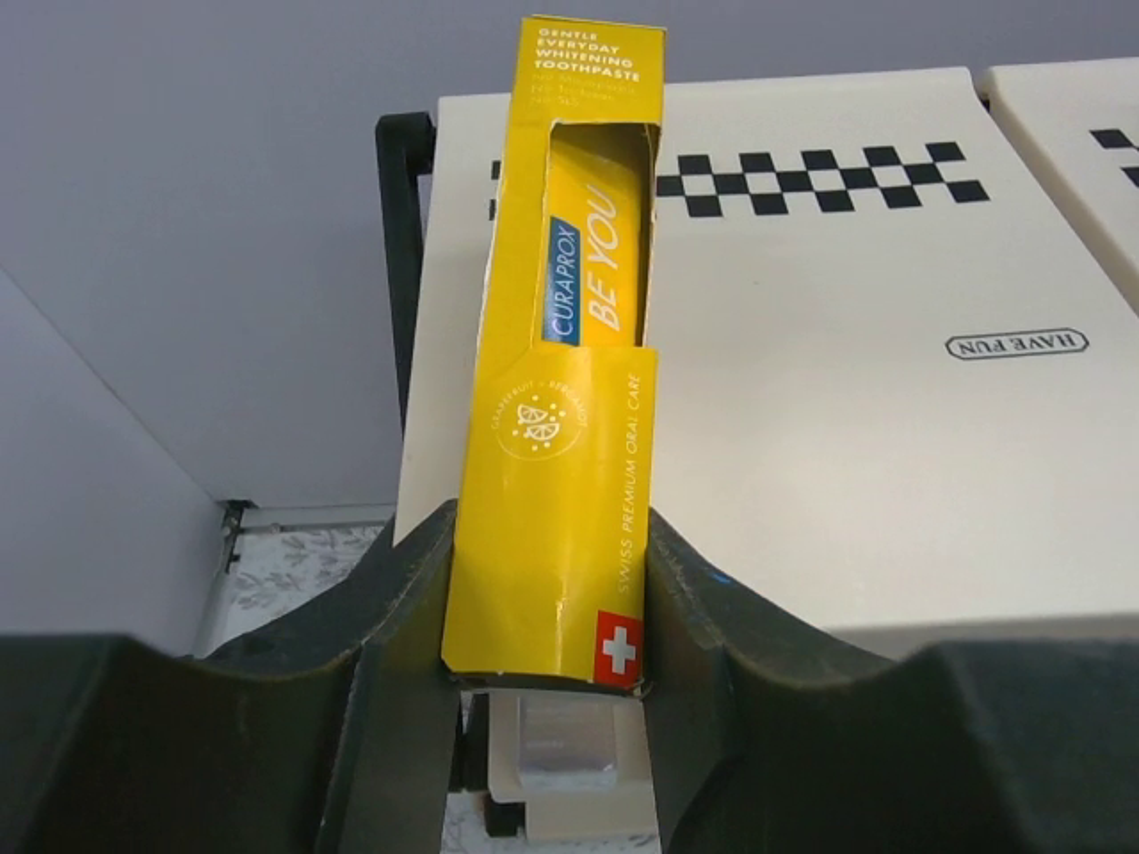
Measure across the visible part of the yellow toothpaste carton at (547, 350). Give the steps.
Physical size ≈ 3.4 cm
Opposite edges: (480, 346), (655, 358)
Apparent size = √((655 - 480)² + (358 - 346)²) = 175 px
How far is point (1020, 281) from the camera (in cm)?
22.7
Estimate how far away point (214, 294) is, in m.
0.474
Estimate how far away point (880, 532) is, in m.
0.177
